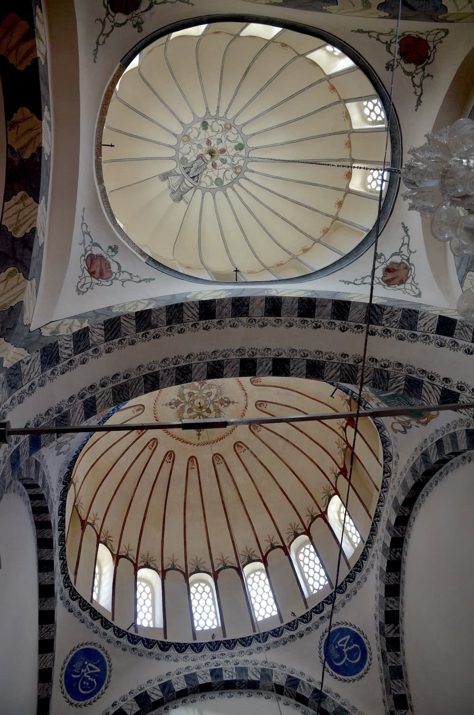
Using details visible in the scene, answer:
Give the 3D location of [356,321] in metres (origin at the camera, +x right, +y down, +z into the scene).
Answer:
(1.38, -0.41, 6.77)

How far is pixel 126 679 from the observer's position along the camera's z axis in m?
8.84

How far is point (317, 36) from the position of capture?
5.91 meters

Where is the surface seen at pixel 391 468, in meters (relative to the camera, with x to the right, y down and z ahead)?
(2.20, 1.59, 8.37)

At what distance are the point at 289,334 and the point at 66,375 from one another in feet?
8.52

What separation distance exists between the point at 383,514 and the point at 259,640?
9.65ft

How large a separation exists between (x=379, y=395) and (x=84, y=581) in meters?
5.41

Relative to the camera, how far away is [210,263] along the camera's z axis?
28.1ft

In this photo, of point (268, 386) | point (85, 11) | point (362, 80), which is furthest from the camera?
point (268, 386)

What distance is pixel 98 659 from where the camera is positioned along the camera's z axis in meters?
8.74

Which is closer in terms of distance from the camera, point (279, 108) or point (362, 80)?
point (362, 80)

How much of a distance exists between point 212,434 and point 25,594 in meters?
4.06

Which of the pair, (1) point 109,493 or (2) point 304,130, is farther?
(1) point 109,493

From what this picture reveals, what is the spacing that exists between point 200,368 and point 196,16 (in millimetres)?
3645

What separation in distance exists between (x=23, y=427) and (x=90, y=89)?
333cm

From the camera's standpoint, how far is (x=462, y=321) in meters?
6.30

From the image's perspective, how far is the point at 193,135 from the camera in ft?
26.8

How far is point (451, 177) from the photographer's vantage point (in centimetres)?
423

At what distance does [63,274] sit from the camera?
6133 millimetres

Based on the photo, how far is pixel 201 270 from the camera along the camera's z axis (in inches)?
328

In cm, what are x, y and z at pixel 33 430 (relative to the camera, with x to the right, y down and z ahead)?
(-151, 54, 434)

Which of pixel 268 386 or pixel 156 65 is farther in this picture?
pixel 268 386

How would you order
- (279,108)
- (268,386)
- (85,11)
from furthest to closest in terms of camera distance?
(268,386), (279,108), (85,11)
